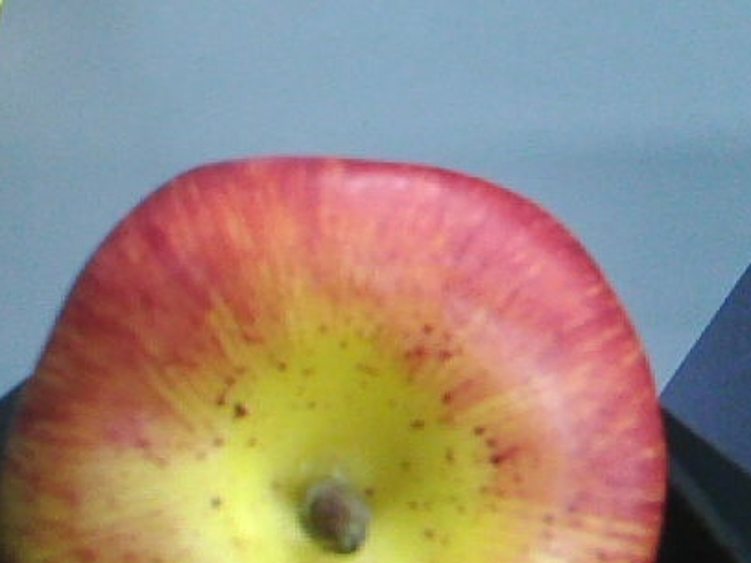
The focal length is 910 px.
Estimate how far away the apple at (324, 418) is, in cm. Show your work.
Actual size ~ 6.3 cm
Edges: (15, 418), (659, 418)
Size in pixels = 659 - 15 = 644 px
Depth = focal length * actual size / size in pixels = 910 * 6.3 / 644 = 8.9 cm
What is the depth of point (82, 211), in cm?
140.9
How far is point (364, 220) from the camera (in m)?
0.092
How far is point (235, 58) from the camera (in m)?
1.585
